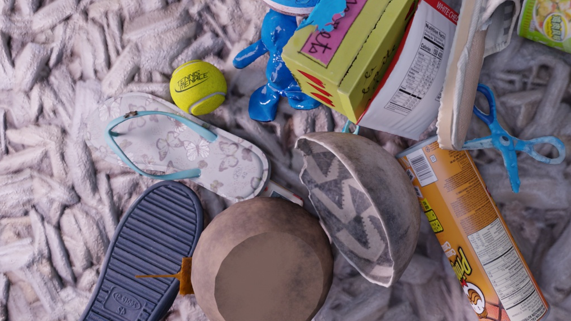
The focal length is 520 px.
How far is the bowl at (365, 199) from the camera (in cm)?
55.2
